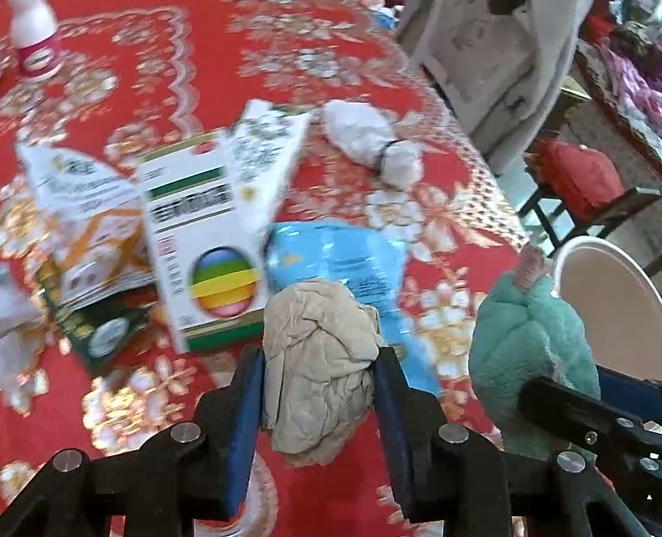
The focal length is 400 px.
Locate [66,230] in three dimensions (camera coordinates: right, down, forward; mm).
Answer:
(-140, -20, 178)

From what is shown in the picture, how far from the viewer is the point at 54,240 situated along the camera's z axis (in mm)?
164

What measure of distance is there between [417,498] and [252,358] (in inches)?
2.42

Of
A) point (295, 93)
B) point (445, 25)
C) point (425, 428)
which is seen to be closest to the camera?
point (425, 428)

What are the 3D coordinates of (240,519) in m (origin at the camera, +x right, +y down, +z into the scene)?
(-0.043, 0.124, 0.164)

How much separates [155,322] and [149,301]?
0.013 metres

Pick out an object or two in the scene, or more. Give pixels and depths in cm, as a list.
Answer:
- red floral tablecloth [169,35]: 36.0 cm
- crumpled beige paper wad [316,366]: 11.1 cm

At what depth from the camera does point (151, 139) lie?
27.4 cm

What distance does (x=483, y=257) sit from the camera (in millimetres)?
291

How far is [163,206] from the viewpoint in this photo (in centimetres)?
17.9

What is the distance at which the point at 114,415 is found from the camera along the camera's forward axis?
0.174 m

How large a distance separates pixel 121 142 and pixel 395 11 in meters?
1.323

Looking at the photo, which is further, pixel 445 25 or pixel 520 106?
pixel 445 25

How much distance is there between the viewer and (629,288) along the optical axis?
17.45 inches

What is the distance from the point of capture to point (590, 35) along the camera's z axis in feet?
6.595

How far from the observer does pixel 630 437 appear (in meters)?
0.090

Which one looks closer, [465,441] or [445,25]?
[465,441]

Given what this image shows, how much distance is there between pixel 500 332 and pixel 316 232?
123mm
